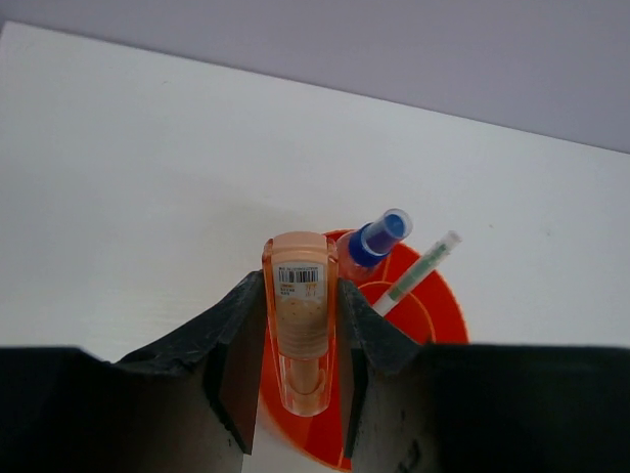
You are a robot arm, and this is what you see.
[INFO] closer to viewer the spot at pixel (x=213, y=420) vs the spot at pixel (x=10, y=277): spot at pixel (x=213, y=420)
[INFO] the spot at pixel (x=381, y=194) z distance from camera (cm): 41.4
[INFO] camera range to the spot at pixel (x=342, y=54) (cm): 40.7
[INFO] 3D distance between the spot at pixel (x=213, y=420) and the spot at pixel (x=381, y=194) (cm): 36.4
